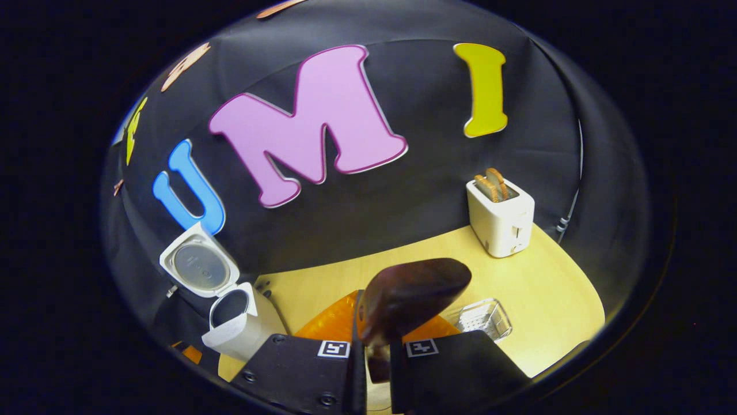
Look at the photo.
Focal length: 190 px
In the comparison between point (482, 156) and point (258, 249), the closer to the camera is point (482, 156).
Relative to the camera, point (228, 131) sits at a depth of 254 mm.
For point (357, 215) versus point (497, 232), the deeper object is point (357, 215).
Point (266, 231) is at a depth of 462 mm.
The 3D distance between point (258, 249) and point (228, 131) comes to 425 mm.
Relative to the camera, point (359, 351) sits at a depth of 65 mm.
